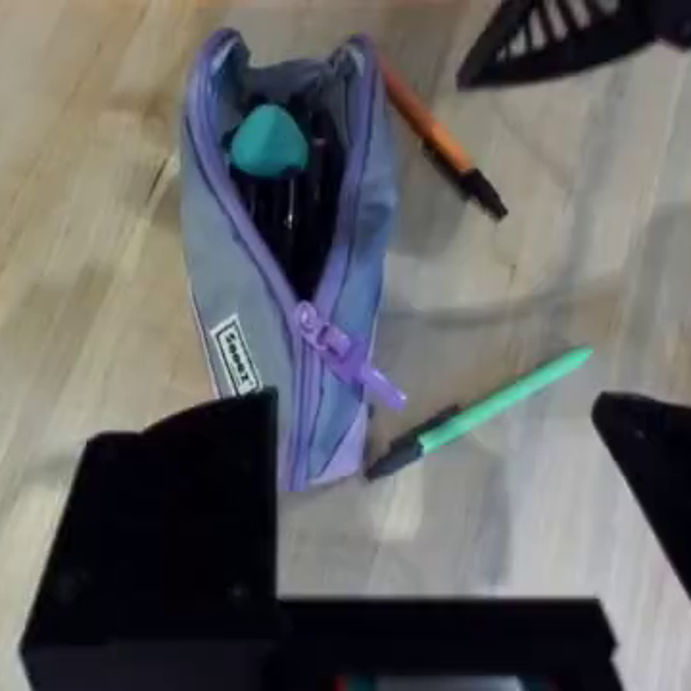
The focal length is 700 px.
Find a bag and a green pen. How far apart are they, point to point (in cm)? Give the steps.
Bag: at (288, 338), depth ≈ 30.3 cm
Green pen: at (453, 423), depth ≈ 37.1 cm
Offset across the image ≈ 9.9 cm
Depth offset = 37.1 − 30.3 = 6.8 cm
Total distance = √(offset across the image² + depth offset²) = √(9.9² + 6.8²) = 12.0 cm
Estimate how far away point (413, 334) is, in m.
0.390
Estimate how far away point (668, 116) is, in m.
0.436
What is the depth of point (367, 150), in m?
0.317
